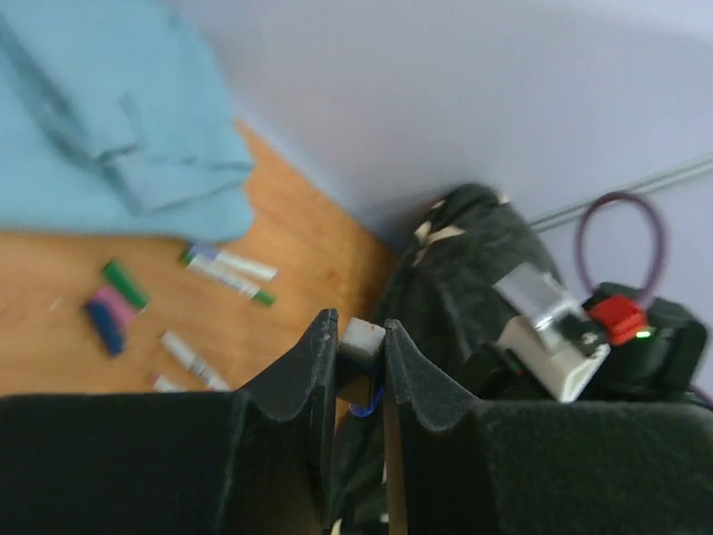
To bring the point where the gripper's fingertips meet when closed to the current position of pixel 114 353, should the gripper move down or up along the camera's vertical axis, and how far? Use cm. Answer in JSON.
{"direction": "down", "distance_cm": 3.8}

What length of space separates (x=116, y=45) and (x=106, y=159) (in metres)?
0.119

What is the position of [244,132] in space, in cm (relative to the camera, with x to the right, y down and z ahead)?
(-15.6, -18.3, 56.8)

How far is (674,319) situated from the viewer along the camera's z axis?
0.273 meters

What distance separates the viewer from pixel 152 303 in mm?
348

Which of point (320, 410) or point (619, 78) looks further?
point (619, 78)

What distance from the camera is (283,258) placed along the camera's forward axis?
54.7 centimetres

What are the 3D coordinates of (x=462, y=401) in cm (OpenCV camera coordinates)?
(1.8, 2.3, 7.8)

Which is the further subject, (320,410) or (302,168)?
(302,168)

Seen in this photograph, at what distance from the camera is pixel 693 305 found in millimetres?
789

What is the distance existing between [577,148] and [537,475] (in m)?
0.857

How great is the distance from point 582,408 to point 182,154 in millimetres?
413

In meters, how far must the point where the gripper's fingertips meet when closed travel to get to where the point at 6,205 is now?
0.237

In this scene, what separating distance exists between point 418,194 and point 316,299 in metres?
0.329

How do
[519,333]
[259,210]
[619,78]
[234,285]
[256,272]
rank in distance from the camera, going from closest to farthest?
[519,333] < [234,285] < [256,272] < [259,210] < [619,78]

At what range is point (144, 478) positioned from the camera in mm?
31

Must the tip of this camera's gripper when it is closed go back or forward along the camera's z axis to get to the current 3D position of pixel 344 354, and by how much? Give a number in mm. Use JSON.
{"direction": "back", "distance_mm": 28}

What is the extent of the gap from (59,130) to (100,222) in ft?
0.210

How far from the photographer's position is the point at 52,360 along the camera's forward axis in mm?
267

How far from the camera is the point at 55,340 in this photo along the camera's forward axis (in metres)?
0.272

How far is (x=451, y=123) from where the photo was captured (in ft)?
2.169

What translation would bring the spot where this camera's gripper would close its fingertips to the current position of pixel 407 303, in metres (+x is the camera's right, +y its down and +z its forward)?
(0.067, 0.030, 0.512)

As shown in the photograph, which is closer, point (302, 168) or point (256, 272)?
point (256, 272)

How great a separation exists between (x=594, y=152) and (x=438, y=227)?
12.83 inches

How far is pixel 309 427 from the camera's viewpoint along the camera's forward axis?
65 mm

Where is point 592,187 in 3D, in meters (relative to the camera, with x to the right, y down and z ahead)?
(0.472, -0.173, 0.890)

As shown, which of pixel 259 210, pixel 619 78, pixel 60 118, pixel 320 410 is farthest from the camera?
pixel 619 78
